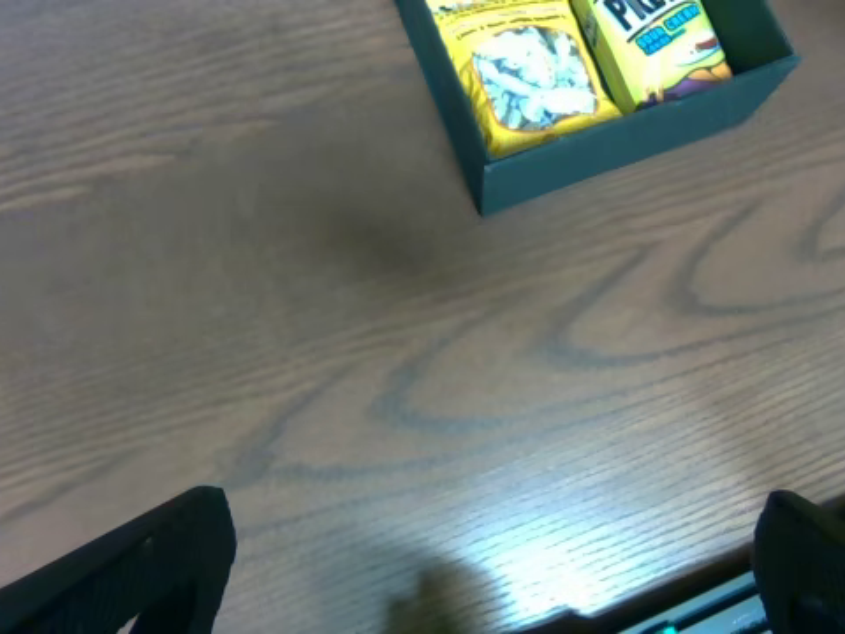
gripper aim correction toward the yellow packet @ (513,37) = right: 0.02 m / up: 0.07 m
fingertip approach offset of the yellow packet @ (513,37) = 0.35 m
